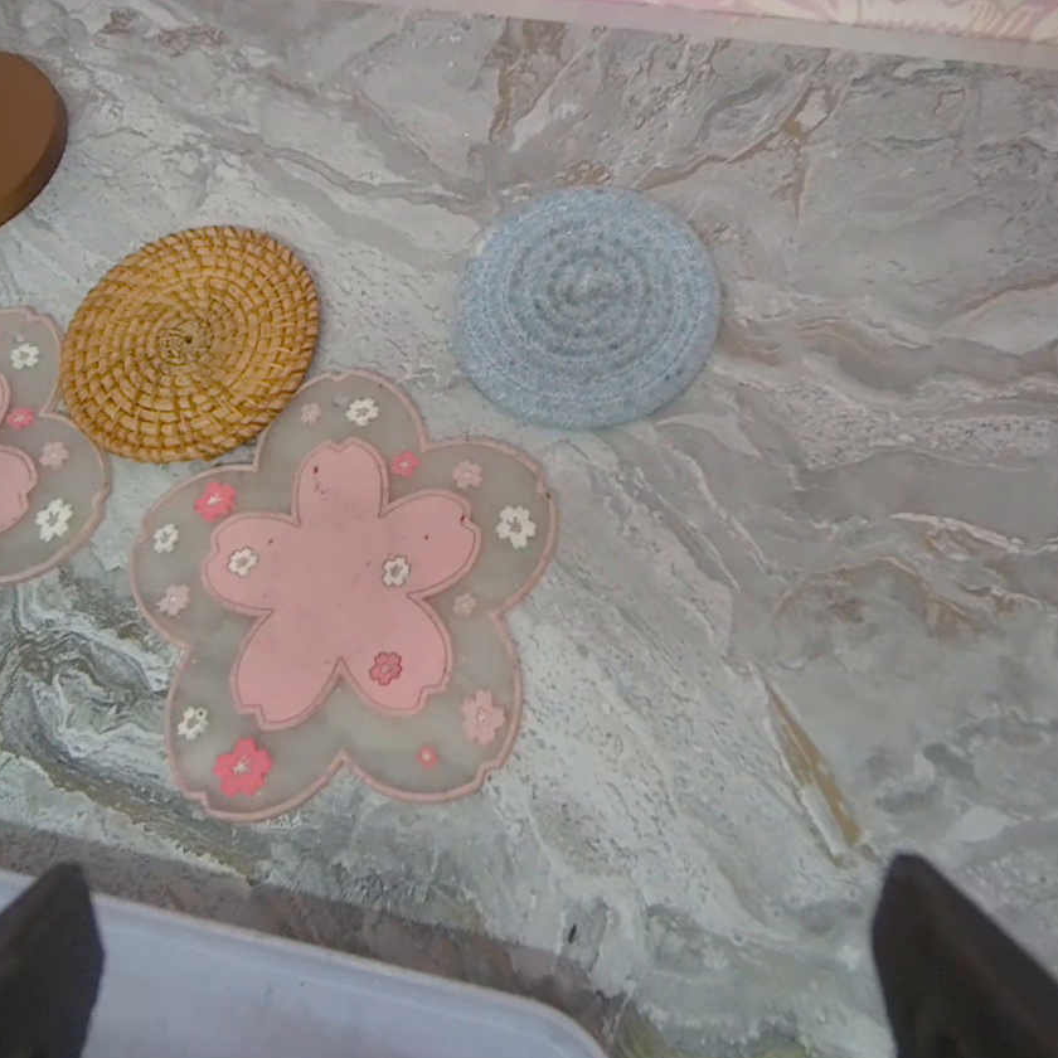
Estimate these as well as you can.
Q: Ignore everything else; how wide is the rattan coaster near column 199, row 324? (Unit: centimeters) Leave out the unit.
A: 10.8
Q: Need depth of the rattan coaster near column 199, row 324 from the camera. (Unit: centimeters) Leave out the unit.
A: 35.2
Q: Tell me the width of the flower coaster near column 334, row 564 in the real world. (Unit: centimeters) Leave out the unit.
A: 14.2
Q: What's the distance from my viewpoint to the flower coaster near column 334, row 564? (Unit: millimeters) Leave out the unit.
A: 306
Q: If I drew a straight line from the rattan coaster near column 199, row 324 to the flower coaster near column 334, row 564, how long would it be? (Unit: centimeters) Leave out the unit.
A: 11.6
